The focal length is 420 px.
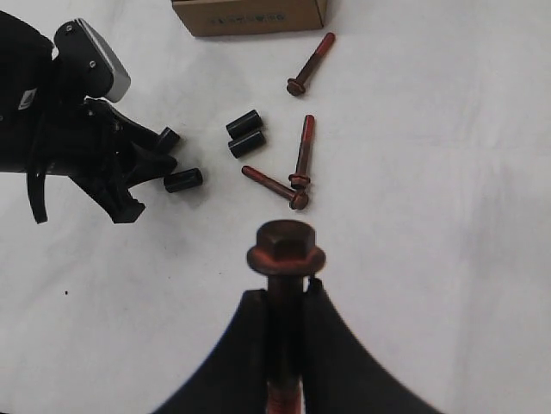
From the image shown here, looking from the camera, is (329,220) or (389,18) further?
(389,18)

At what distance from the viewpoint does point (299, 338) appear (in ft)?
0.35

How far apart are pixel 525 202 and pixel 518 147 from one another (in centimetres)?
4.9

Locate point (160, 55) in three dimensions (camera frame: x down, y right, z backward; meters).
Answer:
(-0.157, -0.140, -0.498)

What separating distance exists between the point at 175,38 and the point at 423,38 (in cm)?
27.9

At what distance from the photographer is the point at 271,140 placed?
0.42 metres

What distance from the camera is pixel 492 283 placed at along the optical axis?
0.33m

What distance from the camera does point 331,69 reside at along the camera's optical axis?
1.428 feet

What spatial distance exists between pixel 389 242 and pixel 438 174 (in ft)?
0.24

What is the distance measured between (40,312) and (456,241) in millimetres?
401

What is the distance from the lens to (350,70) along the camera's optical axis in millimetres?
429

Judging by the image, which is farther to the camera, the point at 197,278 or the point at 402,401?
the point at 197,278

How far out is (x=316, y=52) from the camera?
1.420 feet

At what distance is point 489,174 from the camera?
14.20 inches

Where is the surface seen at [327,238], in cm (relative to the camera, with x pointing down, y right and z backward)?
(4.4, 4.3, -37.7)

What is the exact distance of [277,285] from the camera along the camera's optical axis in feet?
0.33

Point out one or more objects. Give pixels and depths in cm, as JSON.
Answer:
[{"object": "rusty bolt", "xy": [286, 250], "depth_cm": 10.0}]

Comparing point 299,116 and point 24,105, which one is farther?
point 299,116
